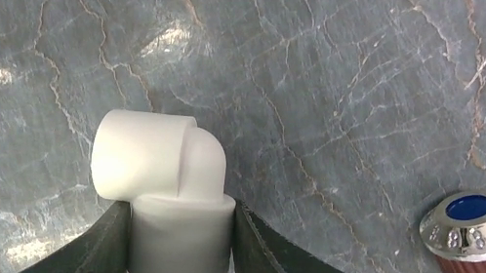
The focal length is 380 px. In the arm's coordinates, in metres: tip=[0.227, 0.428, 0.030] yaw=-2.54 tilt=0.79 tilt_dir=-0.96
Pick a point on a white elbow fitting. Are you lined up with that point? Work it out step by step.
White elbow fitting: at (156, 162)
Where the gripper would land, going straight down: (181, 204)
Gap right in the picture ≈ -0.008 m
Gap up in the picture ≈ 0.019 m
Picture right, in the arm's axes = (cos(yaw), sin(yaw)) = (cos(-2.54), sin(-2.54)) = (-0.824, -0.566)
Picture up, in the arm's axes = (-sin(yaw), cos(yaw)) = (0.566, -0.824)
Move = gap right * picture right + gap up * picture up = -0.008 * (-0.824, -0.566) + 0.019 * (0.566, -0.824) = (0.017, -0.011) m
New position = tip + move = (0.227, 0.428) + (0.017, -0.011) = (0.244, 0.417) m
Distance to move = sqrt(0.017^2 + (-0.011)^2) = 0.02025 m
Lined up (within 0.02 m)? 0.02025 >= 0.02, so no
